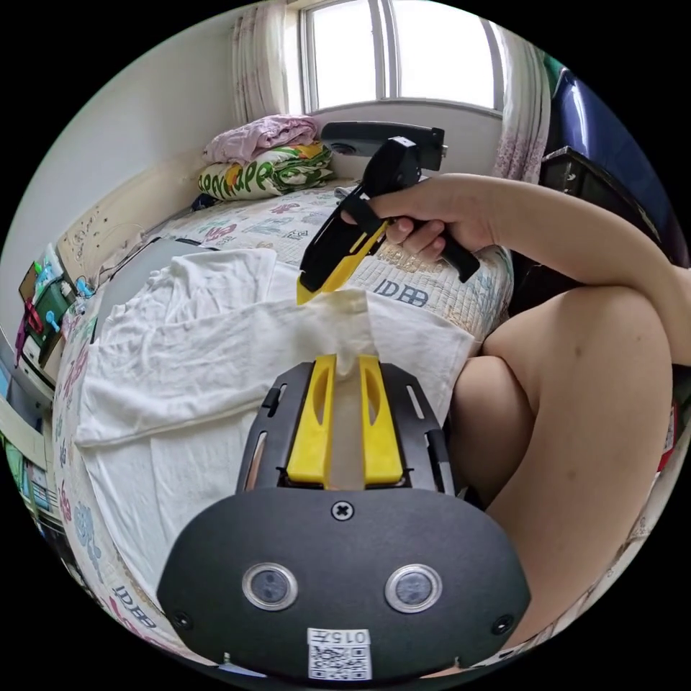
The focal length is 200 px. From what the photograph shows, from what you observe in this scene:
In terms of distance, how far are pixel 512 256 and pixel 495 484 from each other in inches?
32.06

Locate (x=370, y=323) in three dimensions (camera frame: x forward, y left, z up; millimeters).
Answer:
(302, -31, 45)

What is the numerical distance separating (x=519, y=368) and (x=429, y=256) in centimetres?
20.0

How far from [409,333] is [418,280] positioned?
17.3 centimetres

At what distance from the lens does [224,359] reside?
271 mm

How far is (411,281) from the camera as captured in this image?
0.41 metres

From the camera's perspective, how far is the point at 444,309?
14.02 inches

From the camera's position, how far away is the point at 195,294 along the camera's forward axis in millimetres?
378

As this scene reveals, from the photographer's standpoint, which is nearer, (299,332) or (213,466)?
(213,466)

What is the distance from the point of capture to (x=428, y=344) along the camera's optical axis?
29.4 centimetres

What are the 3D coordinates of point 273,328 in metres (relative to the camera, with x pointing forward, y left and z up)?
(0.300, 0.118, 0.038)

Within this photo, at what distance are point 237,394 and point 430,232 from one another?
0.28 metres

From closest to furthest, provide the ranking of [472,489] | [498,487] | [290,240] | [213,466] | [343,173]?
[213,466], [498,487], [472,489], [290,240], [343,173]

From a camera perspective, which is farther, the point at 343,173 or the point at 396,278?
the point at 343,173

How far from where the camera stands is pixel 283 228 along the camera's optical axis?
2.078 feet

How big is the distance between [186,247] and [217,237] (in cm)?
15.0

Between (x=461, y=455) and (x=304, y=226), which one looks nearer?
(x=461, y=455)

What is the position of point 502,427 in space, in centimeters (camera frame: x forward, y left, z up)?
(21.6, -20.8, -10.1)

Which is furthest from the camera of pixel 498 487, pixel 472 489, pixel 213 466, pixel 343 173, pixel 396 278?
pixel 343 173

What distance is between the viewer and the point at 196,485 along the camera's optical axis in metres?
0.16

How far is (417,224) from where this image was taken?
170mm

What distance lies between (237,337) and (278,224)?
0.61 meters

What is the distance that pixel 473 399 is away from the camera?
252mm
